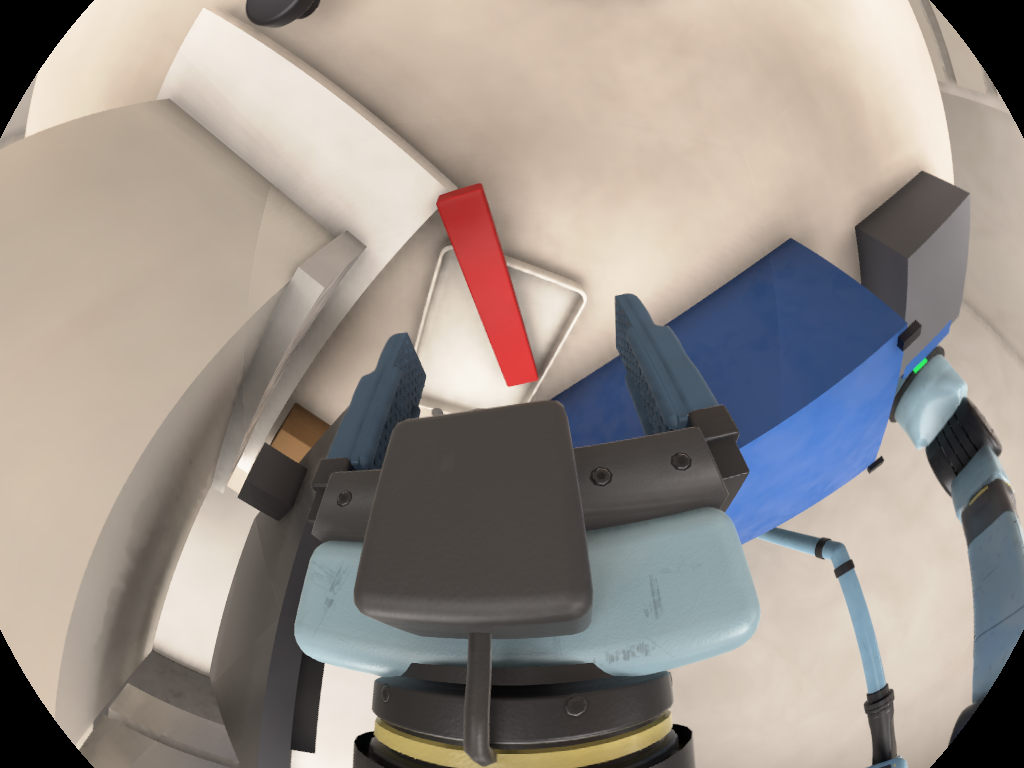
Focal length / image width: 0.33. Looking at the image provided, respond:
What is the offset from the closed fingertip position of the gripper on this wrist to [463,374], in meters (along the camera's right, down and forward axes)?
(-0.048, 0.012, 0.175)

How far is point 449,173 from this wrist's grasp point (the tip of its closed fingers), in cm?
14.9

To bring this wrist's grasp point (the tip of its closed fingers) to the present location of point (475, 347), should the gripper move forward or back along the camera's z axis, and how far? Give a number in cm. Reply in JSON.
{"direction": "forward", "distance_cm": 15.4}

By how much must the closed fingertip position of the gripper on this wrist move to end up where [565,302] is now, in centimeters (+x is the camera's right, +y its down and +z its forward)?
(4.4, -4.7, 12.5)

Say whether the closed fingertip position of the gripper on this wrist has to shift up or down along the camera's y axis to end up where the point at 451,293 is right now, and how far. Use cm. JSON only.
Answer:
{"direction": "up", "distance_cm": 5.4}

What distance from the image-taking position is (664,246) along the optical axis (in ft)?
0.813

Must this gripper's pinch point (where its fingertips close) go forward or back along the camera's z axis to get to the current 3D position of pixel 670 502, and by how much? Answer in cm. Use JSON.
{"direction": "back", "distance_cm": 9.8}

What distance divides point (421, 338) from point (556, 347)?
120mm

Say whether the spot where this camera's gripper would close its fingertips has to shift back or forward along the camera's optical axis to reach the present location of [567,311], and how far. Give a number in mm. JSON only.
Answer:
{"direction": "forward", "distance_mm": 129}

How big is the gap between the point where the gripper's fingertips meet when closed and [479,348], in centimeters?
15.8

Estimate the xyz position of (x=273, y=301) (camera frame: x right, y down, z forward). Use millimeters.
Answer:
(-131, -45, 153)

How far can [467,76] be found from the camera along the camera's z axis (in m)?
0.164

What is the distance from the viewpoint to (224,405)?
0.180m

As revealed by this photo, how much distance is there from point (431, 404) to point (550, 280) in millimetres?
174

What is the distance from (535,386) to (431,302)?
4.83 inches

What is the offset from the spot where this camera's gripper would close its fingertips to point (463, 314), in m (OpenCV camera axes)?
(-0.042, -0.038, 0.131)

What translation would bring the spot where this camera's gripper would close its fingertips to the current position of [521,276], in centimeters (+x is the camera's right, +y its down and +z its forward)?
(0.7, -6.5, 10.9)

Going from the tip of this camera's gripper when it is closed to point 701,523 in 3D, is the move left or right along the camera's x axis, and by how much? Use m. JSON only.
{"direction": "right", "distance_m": 0.035}

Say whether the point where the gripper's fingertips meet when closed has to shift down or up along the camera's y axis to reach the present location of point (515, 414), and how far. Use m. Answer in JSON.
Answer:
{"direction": "down", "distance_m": 0.027}

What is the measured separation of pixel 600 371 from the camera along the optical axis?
32.7cm
